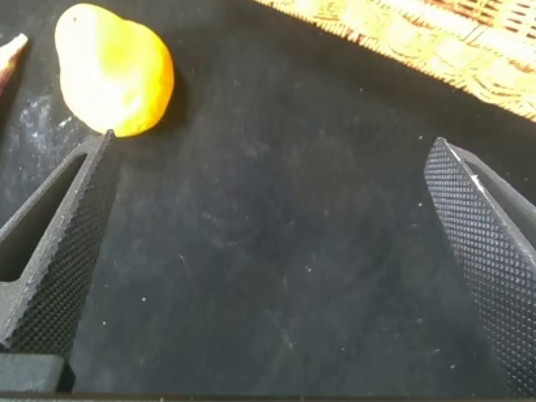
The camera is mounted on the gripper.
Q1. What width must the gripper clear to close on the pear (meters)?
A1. 0.070 m

